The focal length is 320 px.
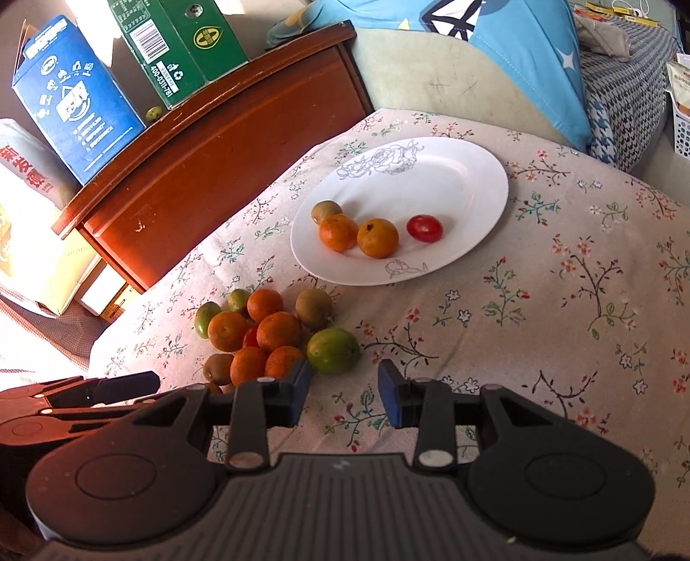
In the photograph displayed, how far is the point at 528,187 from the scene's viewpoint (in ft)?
0.74

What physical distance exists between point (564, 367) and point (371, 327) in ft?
0.42

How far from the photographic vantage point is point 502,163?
25.6cm

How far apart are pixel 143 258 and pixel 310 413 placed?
0.34m

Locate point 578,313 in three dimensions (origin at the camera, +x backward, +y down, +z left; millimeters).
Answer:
(-156, 15, -145)

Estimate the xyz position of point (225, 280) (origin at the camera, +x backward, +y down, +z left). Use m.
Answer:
(-0.326, -0.010, 0.122)

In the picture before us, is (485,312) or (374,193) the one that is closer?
(485,312)

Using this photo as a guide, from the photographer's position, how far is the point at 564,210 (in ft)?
0.65

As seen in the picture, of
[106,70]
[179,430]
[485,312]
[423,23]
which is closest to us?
[179,430]

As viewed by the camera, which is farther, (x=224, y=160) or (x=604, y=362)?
(x=224, y=160)

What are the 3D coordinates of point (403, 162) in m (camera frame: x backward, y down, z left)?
(-0.319, -0.136, -0.067)

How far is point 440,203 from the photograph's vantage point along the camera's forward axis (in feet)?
0.85

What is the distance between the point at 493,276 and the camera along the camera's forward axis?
0.654 ft

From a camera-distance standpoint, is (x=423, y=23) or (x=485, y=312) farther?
(x=423, y=23)

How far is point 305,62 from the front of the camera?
359mm

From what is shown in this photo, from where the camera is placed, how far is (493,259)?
0.680 feet

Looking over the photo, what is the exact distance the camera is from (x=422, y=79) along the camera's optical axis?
330mm

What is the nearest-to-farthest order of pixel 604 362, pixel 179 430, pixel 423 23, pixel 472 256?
pixel 179 430 < pixel 604 362 < pixel 472 256 < pixel 423 23

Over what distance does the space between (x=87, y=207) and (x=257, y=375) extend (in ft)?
1.03

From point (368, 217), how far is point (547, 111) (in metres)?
0.21

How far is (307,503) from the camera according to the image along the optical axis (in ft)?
0.15

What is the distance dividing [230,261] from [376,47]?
344mm

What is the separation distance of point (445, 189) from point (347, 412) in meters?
0.20
